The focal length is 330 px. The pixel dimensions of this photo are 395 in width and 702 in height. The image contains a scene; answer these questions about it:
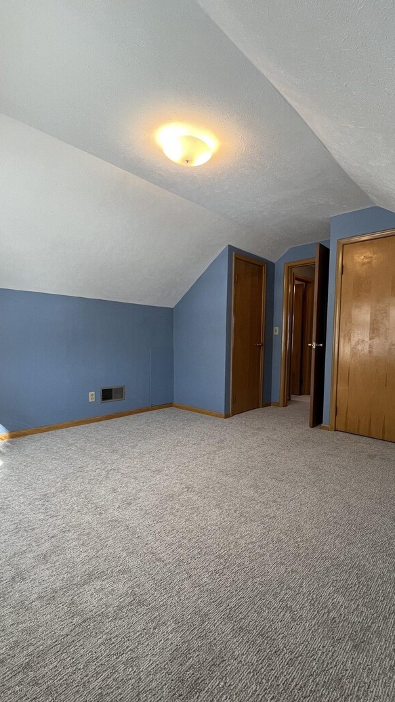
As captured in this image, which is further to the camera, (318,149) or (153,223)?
(153,223)

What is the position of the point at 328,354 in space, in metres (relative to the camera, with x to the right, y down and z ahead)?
(1.46, 0.04, 3.62)

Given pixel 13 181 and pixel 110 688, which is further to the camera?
pixel 13 181

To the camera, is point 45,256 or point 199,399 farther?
point 199,399

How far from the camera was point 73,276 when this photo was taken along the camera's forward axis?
3504mm

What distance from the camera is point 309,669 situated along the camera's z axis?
97 cm

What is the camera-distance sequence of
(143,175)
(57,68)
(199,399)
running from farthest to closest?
1. (199,399)
2. (143,175)
3. (57,68)

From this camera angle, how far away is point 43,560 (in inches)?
58.1

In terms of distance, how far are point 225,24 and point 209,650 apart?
2.35m

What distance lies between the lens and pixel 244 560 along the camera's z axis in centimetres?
147

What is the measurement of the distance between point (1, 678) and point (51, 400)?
9.35 ft

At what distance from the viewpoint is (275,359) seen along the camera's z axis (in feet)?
16.5

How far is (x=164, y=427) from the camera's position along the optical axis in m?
3.73

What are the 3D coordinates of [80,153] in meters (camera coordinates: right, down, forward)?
(-0.86, -1.46, 2.48)

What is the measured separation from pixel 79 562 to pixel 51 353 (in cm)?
253

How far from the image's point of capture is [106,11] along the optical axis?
1.40 metres

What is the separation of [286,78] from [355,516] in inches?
90.7

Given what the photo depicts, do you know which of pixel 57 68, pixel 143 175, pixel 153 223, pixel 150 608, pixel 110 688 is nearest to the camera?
pixel 110 688

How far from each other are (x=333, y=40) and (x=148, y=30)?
2.67ft

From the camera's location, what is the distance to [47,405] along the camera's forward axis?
11.7 feet

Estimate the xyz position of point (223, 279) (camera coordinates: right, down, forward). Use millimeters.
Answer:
(340, -900, 4194)

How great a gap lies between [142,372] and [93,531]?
2844 mm

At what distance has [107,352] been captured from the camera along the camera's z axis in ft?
13.3
